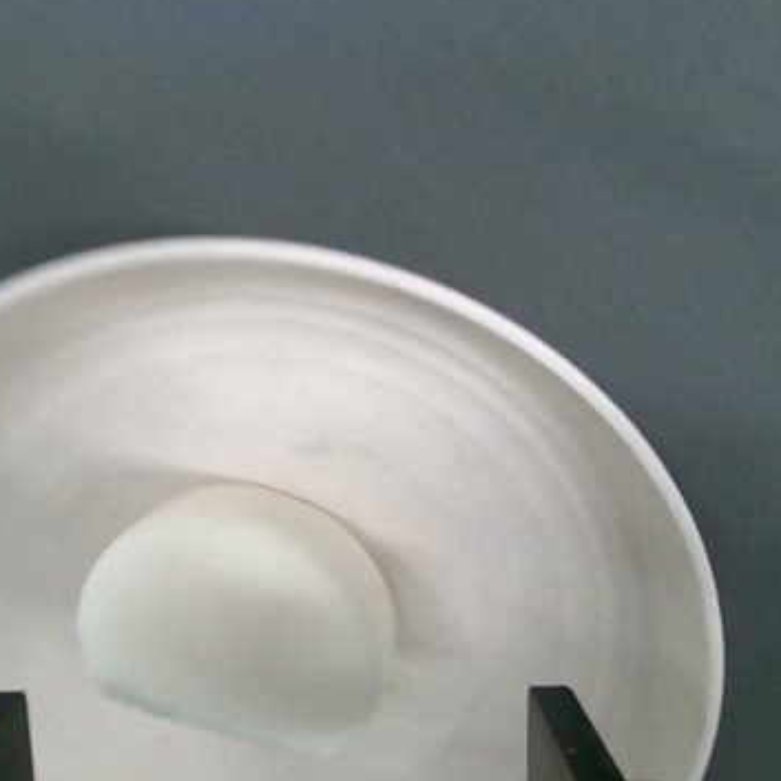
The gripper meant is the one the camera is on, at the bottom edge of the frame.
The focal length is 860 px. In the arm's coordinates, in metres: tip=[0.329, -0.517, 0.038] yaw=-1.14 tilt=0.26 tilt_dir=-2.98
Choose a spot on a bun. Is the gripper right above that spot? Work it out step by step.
Bun: pixel (237, 618)
Spot straight below the gripper: (297, 664)
Gap right in the picture: about -0.013 m
Gap up in the picture: about 0.010 m
Picture right, in the arm's axes = (cos(yaw), sin(yaw)) = (cos(-1.14), sin(-1.14)) = (0.418, -0.909)
Picture up, in the arm's axes = (-sin(yaw), cos(yaw)) = (0.909, 0.418)
Move = gap right * picture right + gap up * picture up = -0.013 * (0.418, -0.909) + 0.010 * (0.909, 0.418) = (0.004, 0.016) m
Target = tip + move = (0.329, -0.517) + (0.004, 0.016) = (0.333, -0.501) m
Length of the move = sqrt(0.004^2 + 0.016^2) = 0.016 m
Lined up (within 0.02 m)? 0.016 < 0.02, so yes
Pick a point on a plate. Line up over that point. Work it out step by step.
Plate: pixel (552, 456)
Spot straight below the gripper: (297, 664)
Gap right in the picture: about 0.054 m
Gap up in the picture: about 0.046 m
Picture right, in the arm's axes = (cos(yaw), sin(yaw)) = (cos(-1.14), sin(-1.14)) = (0.418, -0.909)
Picture up, in the arm's axes = (-sin(yaw), cos(yaw)) = (0.909, 0.418)
Move = gap right * picture right + gap up * picture up = 0.054 * (0.418, -0.909) + 0.046 * (0.909, 0.418) = (0.064, -0.030) m
Target = tip + move = (0.329, -0.517) + (0.064, -0.030) = (0.393, -0.547) m
Length of the move = sqrt(0.064^2 + (-0.030)^2) = 0.071 m
Lined up before the move (within 0.02 m)? 0.071 >= 0.02, so no
